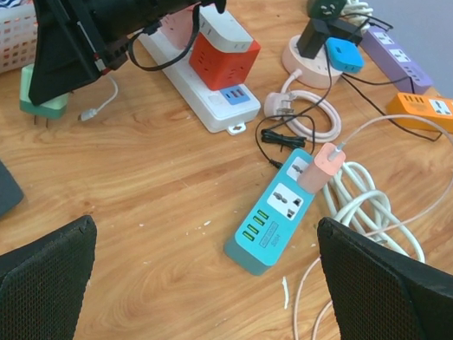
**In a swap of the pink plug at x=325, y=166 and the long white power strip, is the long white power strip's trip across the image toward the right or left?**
right

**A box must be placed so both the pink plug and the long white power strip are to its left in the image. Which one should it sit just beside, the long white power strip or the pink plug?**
the pink plug

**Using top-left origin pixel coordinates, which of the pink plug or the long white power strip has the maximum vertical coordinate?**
the pink plug

